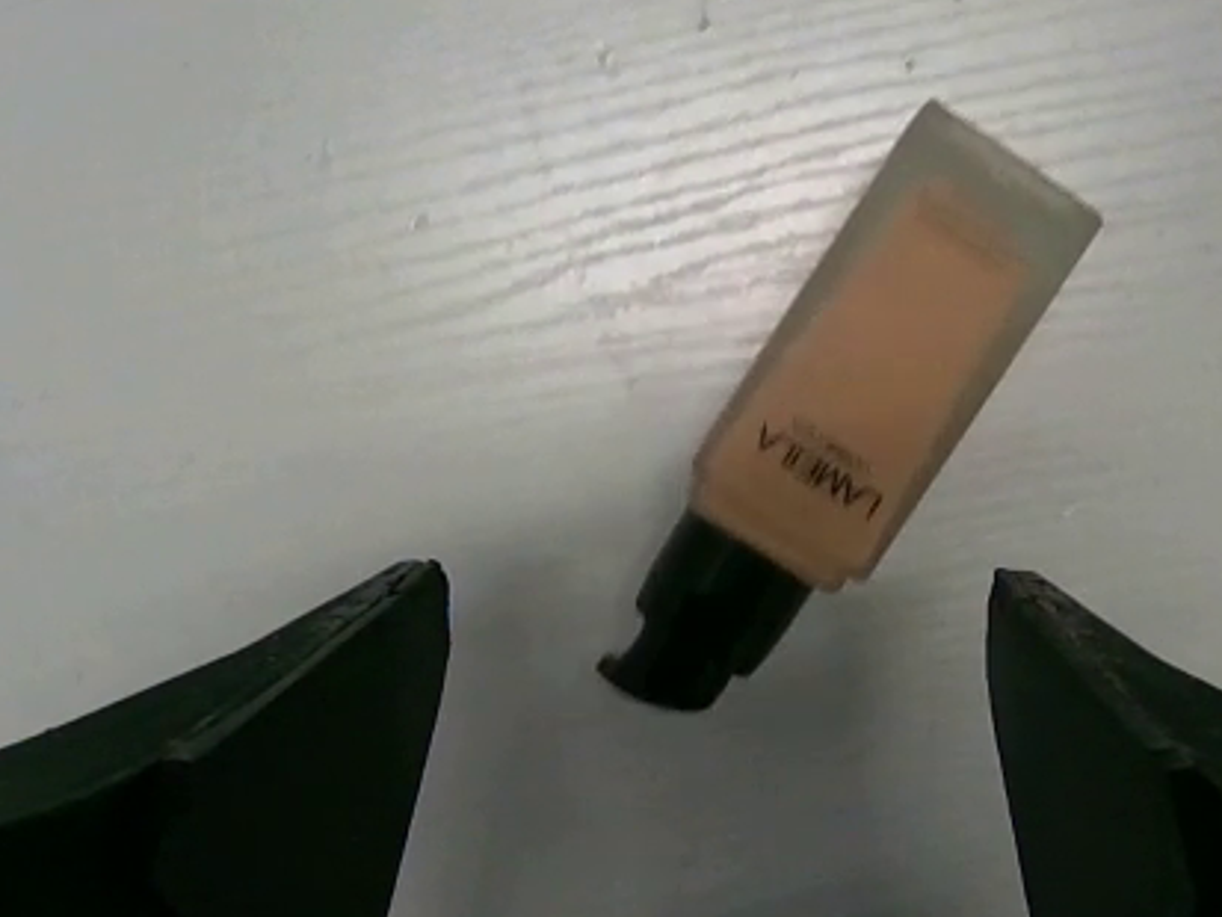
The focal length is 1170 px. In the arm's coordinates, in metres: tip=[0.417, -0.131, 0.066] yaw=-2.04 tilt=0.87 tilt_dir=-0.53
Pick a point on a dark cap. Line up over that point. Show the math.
Dark cap: pixel (720, 601)
Going straight down, the gripper lands at: (706, 572)
Error right in the picture ≈ 0.002 m
Error up in the picture ≈ -0.004 m
Picture right, in the arm's axes = (cos(yaw), sin(yaw)) = (cos(-2.04), sin(-2.04)) = (-0.452, -0.892)
Picture up, in the arm's axes = (-sin(yaw), cos(yaw)) = (0.892, -0.452)
Move = error right * picture right + error up * picture up = 0.002 * (-0.452, -0.892) + (-0.004) * (0.892, -0.452) = (-0.004, 0.000) m
New position = tip + move = (0.417, -0.131) + (-0.004, 0.000) = (0.413, -0.131) m
Distance to move = sqrt((-0.004)^2 + 0.000^2) = 0.004 m
Lined up already (within 0.02 m)? 0.004 < 0.02, so yes
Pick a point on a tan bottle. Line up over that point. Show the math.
Tan bottle: pixel (942, 267)
Going straight down, the gripper lands at: (706, 572)
Error right in the picture ≈ 0.034 m
Error up in the picture ≈ 0.044 m
Picture right, in the arm's axes = (cos(yaw), sin(yaw)) = (cos(-2.04), sin(-2.04)) = (-0.452, -0.892)
Picture up, in the arm's axes = (-sin(yaw), cos(yaw)) = (0.892, -0.452)
Move = error right * picture right + error up * picture up = 0.034 * (-0.452, -0.892) + 0.044 * (0.892, -0.452) = (0.024, -0.050) m
New position = tip + move = (0.417, -0.131) + (0.024, -0.050) = (0.441, -0.181) m
Distance to move = sqrt(0.024^2 + (-0.050)^2) = 0.055 m
Lined up already (within 0.02 m)? 0.055 >= 0.02, so no
